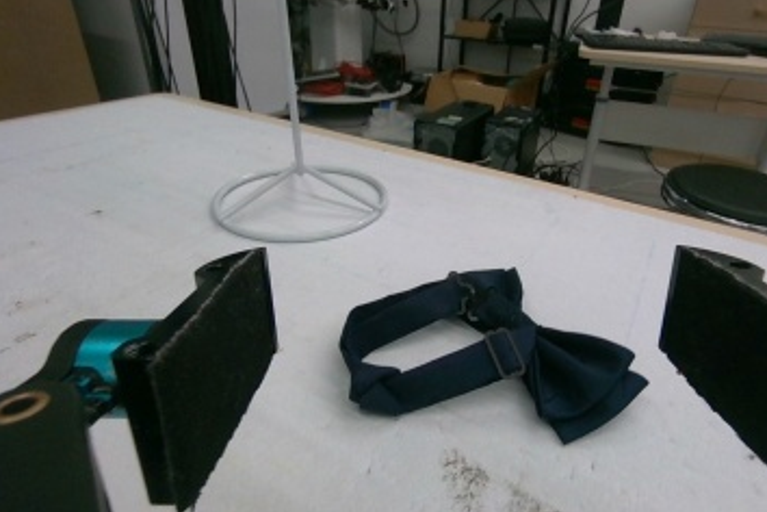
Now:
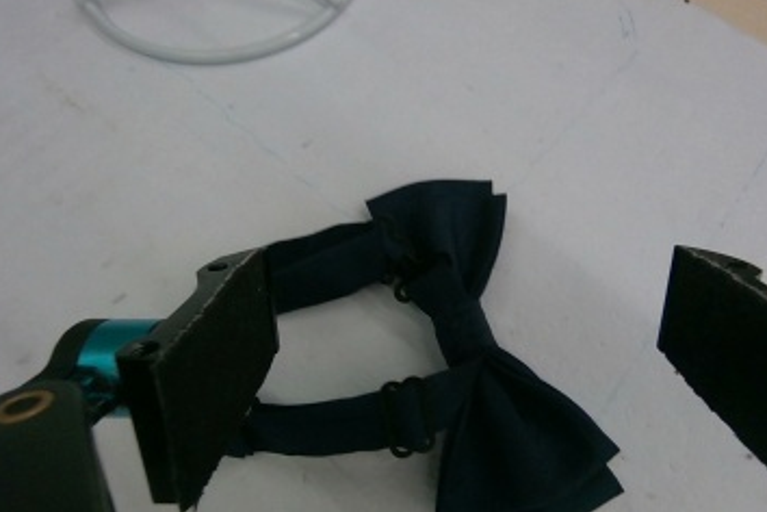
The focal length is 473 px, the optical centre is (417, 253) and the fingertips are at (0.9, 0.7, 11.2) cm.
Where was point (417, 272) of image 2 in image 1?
[479, 302]
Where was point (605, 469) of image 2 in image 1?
[629, 372]
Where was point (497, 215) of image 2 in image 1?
[514, 277]
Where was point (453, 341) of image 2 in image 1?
[514, 324]
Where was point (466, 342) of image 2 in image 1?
[522, 324]
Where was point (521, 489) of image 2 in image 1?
[587, 392]
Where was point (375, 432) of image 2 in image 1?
[487, 366]
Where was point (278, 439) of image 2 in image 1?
[421, 388]
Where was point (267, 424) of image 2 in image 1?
[408, 382]
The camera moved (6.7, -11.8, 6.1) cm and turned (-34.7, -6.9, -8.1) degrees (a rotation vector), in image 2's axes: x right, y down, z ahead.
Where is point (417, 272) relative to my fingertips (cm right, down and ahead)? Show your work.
In image 1: (479, 302)
Lens distortion: small
With the camera's turn undone = (479, 302) rotated by (34.7, 6.9, 8.1) degrees = (566, 6)
Disparity in y = 6 − 272 = -266 px
Pixels from centre = 6 − 253 = -247 px
Depth = (focal length × move down − pixels from centre × move ahead) ÷ disparity = (473 × (-11.8) − (-247) × 6.1) ÷ (-266) = (-5581.4 − (-1506.7)) ÷ (-266) = -4074.7 ÷ (-266) = 15.3 cm
Right of the camera = (x − centre x) × depth ÷ focal length = (417 − 417) × 15.3 ÷ 473 = 0.0 cm
Down from the camera = (y − centre y) × depth ÷ focal length = (272 − 253) × 15.3 ÷ 473 = 0.6 cm
Offset = (right, down, depth) − fingertips = (0.0, 0.6, 15.3) − (0.9, 0.7, 11.2) = (-0.9, -0.1, 4.1) cm
Between the fingers? no
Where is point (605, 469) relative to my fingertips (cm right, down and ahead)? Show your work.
In image 1: (629, 372)
Lens distortion: small
With the camera's turn undone = (629, 372) rotated by (34.7, 6.9, 8.1) degrees = (708, 111)
Disparity in y = 111 − 469 = -358 px
Pixels from centre = 111 − 253 = -142 px
Depth = (focal length × move down − pixels from centre × move ahead) ÷ disparity = (473 × (-11.8) − (-142) × 6.1) ÷ (-358) = (-5581.4 − (-866.2)) ÷ (-358) = -4715.2 ÷ (-358) = 13.2 cm
Right of the camera = (x − centre x) × depth ÷ focal length = (605 − 417) × 13.2 ÷ 473 = 5.2 cm
Down from the camera = (y − centre y) × depth ÷ focal length = (469 − 253) × 13.2 ÷ 473 = 6.0 cm
Offset = (right, down, depth) − fingertips = (5.2, 6.0, 13.2) − (0.9, 0.7, 11.2) = (4.3, 5.3, 2.0) cm
Between the fingers? no
